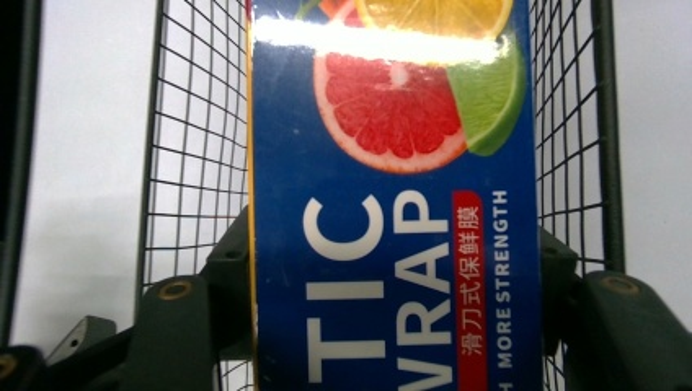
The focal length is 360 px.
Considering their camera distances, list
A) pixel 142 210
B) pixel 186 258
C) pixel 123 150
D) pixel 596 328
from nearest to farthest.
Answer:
pixel 596 328 → pixel 142 210 → pixel 186 258 → pixel 123 150

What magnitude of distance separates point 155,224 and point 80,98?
0.12m

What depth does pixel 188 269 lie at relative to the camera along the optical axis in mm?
216

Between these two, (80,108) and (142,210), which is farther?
(80,108)

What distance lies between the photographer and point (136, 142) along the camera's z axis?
23.8 cm

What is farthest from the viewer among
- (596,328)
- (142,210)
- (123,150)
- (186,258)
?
(123,150)

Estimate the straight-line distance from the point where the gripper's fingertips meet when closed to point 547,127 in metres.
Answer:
0.10

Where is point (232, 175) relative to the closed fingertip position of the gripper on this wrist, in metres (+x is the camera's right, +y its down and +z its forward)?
(-0.076, -0.019, 0.098)

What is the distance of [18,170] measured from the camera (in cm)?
27.5

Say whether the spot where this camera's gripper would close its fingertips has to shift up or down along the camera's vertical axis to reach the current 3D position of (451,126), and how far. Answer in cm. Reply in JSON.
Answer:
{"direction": "up", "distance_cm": 1.8}

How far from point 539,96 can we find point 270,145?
147mm

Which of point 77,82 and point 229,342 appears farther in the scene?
point 77,82

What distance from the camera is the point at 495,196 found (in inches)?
2.25

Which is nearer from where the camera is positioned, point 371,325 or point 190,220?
point 371,325

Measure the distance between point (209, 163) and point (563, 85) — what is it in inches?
7.53

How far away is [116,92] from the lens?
0.814ft

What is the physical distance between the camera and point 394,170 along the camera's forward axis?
0.06 meters

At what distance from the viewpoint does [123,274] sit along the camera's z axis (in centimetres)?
23.2

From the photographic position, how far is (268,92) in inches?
2.29

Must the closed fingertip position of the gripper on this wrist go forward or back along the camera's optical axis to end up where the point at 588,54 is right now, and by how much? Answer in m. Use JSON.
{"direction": "forward", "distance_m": 0.041}

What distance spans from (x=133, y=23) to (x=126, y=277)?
0.580ft

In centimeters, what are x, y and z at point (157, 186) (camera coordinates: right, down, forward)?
(-12.1, -0.6, 22.8)

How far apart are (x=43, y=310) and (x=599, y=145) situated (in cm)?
33.9

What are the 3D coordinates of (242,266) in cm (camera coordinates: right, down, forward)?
(-1.9, 1.3, 6.6)

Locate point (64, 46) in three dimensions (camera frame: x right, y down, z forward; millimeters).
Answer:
(-216, -115, 270)

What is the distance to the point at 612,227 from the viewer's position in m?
0.07

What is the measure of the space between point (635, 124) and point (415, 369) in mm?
152
